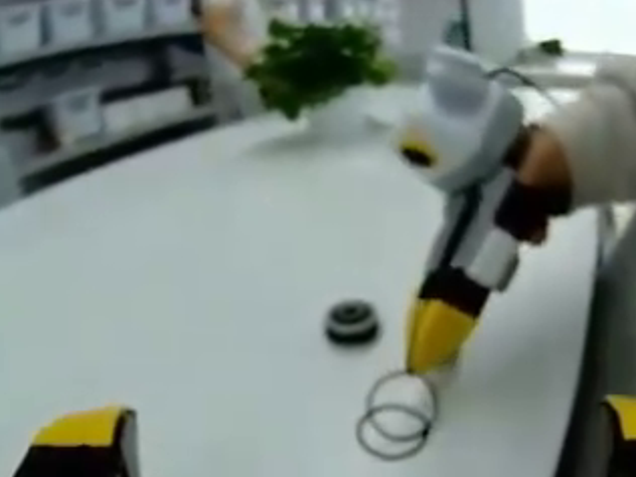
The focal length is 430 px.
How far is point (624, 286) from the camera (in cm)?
34.0
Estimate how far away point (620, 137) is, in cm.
25.2
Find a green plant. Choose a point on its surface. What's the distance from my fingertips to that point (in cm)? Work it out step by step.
Where the fingertips would meet: pixel (372, 411), depth ≈ 11.6 cm
Green plant: pixel (306, 65), depth ≈ 90.6 cm
Forward = object depth - fingertip depth = 90.6 - 11.6 = 79.0 cm
Right of the fingertips ≈ -12.2 cm
Down from the fingertips ≈ -38.2 cm
Total distance = √(forward² + right² + down²) = √(79.0² + (-12.2)² + (-38.2)²) = 88.6 cm
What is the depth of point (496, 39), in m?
4.79
